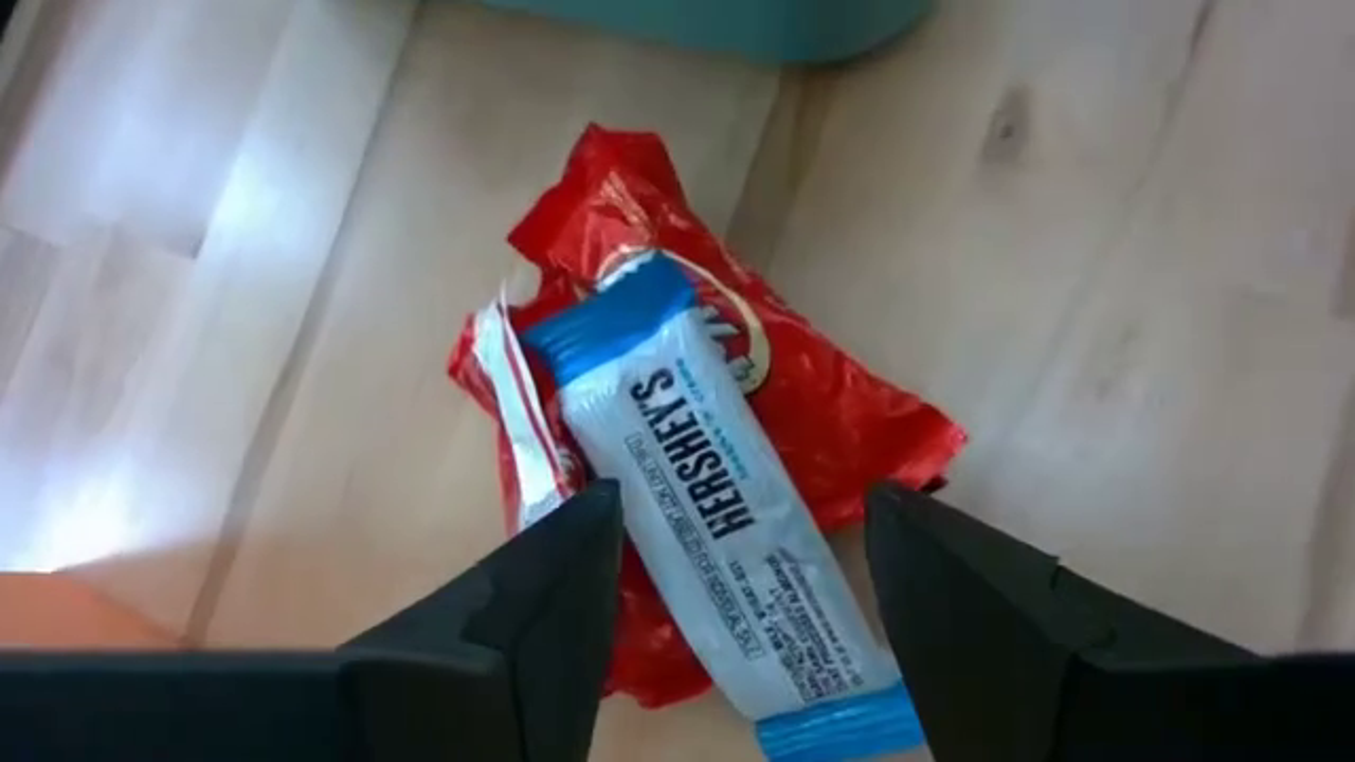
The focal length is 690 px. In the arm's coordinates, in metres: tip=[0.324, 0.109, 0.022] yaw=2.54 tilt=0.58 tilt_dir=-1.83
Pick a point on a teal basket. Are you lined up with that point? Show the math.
Teal basket: at (750, 34)
Going straight down, the gripper lands at: (751, 507)
Error right in the picture ~ 0.001 m
Error up in the picture ~ 0.088 m
Picture right, in the arm's axes = (cos(yaw), sin(yaw)) = (cos(2.54), sin(2.54)) = (-0.824, 0.566)
Picture up, in the arm's axes = (-sin(yaw), cos(yaw)) = (-0.566, -0.824)
Move = error right * picture right + error up * picture up = 0.001 * (-0.824, 0.566) + 0.088 * (-0.566, -0.824) = (-0.051, -0.072) m
Target = tip + move = (0.324, 0.109) + (-0.051, -0.072) = (0.273, 0.037) m
Length of the move = sqrt((-0.051)**2 + (-0.072)**2) = 0.088 m
Lined up (within 0.02 m)? 0.088 >= 0.02, so no
